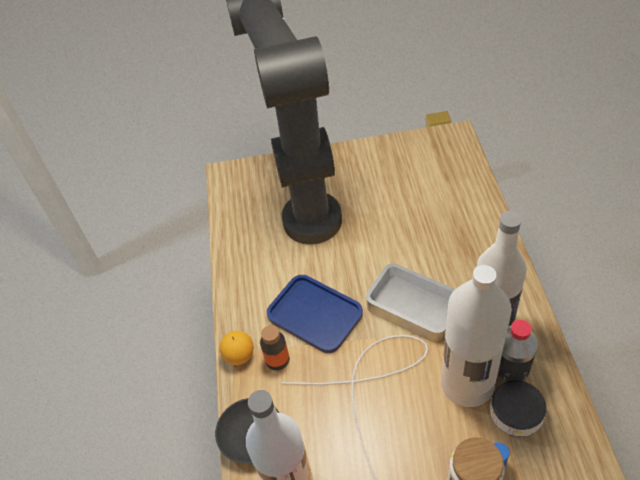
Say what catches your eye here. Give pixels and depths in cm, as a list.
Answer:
- can (518, 408): 108.0 cm

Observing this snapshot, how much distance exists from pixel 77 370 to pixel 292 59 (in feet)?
5.424

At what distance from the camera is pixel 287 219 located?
1.379 meters

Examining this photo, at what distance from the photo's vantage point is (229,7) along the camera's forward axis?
4.288 ft

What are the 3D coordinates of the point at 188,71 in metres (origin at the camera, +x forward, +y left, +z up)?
(3.317, 0.639, 0.818)

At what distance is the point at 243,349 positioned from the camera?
118.1 centimetres

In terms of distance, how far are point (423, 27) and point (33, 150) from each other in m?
2.025

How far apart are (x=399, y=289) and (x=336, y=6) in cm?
262.2

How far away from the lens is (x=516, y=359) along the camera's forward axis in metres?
1.072

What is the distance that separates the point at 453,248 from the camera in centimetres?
133.8

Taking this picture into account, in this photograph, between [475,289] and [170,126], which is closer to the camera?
[475,289]

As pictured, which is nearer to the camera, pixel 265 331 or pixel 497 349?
pixel 497 349

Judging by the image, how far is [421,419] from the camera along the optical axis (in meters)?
1.120

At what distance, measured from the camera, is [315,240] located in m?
1.363

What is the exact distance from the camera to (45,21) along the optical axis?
3724 millimetres

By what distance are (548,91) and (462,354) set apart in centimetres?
227.9

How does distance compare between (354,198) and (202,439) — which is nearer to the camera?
(354,198)

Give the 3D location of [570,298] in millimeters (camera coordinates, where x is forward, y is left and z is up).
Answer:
(2310, -847, -198)
